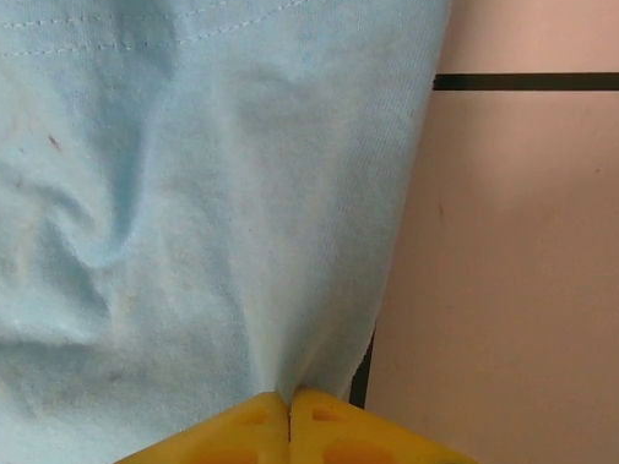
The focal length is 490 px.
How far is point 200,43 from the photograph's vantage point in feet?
0.416

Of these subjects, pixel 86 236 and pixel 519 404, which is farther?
pixel 86 236

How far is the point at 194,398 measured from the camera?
0.116 m

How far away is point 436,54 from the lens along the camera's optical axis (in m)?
0.105

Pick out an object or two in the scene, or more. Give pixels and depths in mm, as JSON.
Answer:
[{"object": "blue cloth", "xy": [132, 187], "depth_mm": 129}]

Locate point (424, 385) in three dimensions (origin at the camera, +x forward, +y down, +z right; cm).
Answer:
(11.3, 3.5, 2.6)

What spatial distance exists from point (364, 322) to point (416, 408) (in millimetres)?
26

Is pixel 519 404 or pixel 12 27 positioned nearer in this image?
pixel 519 404

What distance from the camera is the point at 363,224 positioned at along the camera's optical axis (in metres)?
0.104

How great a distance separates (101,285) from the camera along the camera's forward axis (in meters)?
0.129

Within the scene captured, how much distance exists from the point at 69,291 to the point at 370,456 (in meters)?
0.098

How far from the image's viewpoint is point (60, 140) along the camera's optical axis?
13.4 cm

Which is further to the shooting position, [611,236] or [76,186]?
[76,186]

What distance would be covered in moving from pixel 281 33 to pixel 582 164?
74 millimetres

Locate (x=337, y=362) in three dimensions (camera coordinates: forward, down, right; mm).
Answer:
(103, 28, 6)

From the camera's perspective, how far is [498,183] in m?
0.110

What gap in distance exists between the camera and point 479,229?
0.110m

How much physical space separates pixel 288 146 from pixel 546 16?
0.063 metres
